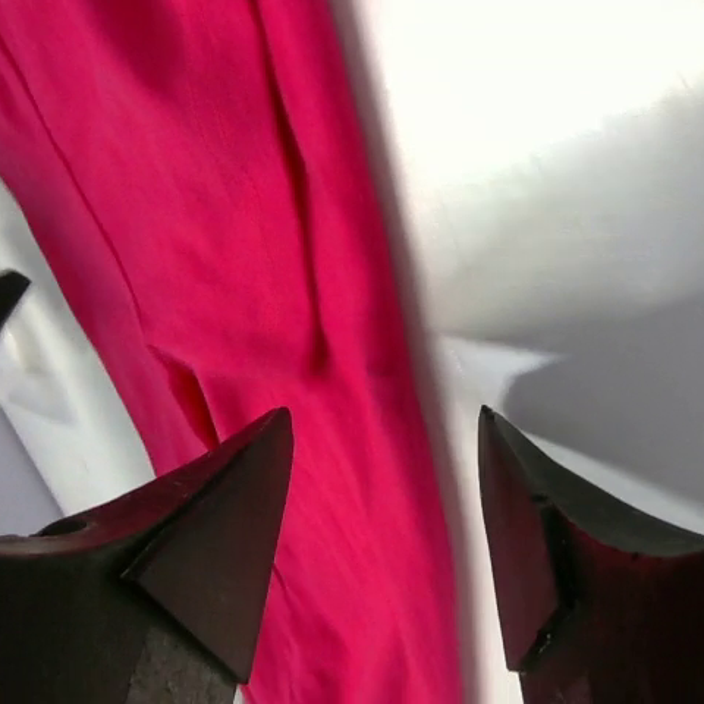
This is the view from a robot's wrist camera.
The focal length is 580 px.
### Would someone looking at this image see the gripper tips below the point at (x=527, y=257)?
yes

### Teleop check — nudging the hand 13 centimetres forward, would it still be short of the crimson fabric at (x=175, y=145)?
no

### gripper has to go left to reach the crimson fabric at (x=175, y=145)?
yes

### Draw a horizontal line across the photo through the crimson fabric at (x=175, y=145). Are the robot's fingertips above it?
no

